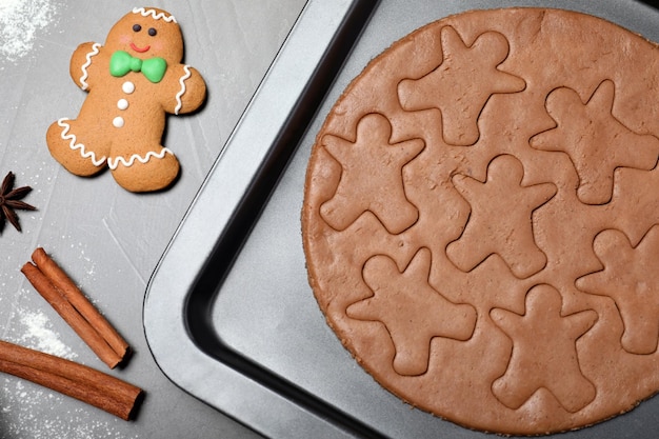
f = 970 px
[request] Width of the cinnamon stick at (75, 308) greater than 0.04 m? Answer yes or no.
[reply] no
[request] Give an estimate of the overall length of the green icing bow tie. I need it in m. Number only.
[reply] 0.032
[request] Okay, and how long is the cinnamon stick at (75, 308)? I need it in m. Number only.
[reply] 0.078
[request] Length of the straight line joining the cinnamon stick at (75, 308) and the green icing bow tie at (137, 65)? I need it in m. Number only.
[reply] 0.141
